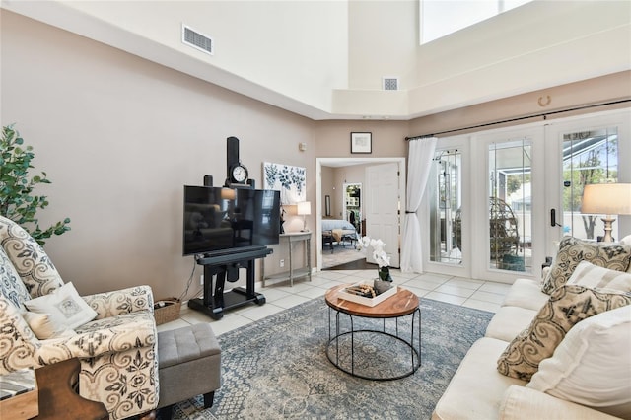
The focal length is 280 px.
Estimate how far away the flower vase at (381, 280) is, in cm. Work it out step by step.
Opposite edges: (383, 266), (383, 292)
Real span ≈ 22.8 cm
Apparent span = 292 − 266 = 26 px
Distance from the camera = focal length × real span ÷ apparent span = 280 × 22.8 ÷ 26 = 245.5 cm
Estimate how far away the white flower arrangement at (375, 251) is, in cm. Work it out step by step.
Opposite edges: (358, 237), (390, 265)
Real span ≈ 36.0 cm
Apparent span = √((390 − 358)² + (265 − 237)²) = 43 px
Distance from the camera = focal length × real span ÷ apparent span = 280 × 36.0 ÷ 43 = 234.4 cm
